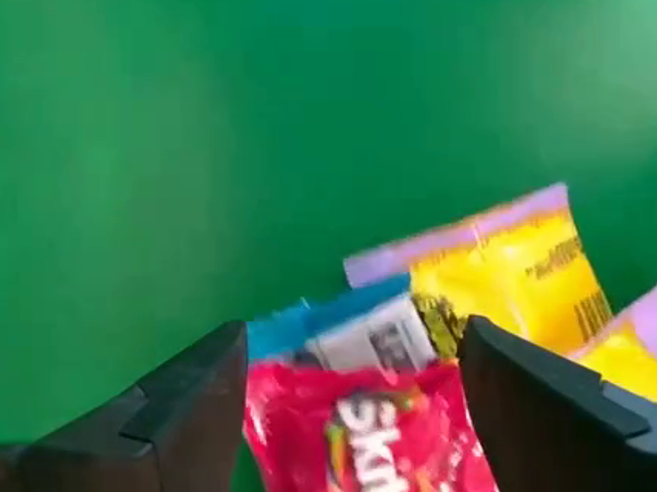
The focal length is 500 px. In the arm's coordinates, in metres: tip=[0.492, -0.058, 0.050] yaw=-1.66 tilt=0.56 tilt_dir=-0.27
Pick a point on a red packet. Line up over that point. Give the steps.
Red packet: pixel (368, 437)
Where the gripper would land: (333, 343)
Error right in the picture: about 0.007 m
Error up in the picture: about -0.024 m
Picture right, in the arm's axes = (cos(yaw), sin(yaw)) = (cos(-1.66), sin(-1.66)) = (-0.089, -0.996)
Picture up, in the arm's axes = (-sin(yaw), cos(yaw)) = (0.996, -0.089)
Move = error right * picture right + error up * picture up = 0.007 * (-0.089, -0.996) + (-0.024) * (0.996, -0.089) = (-0.025, -0.005) m
Goal = tip + move = (0.492, -0.058) + (-0.025, -0.005) = (0.467, -0.063) m
Length of the move = sqrt((-0.025)^2 + (-0.005)^2) = 0.025 m
Lined up already (within 0.02 m)? 0.025 >= 0.02, so no
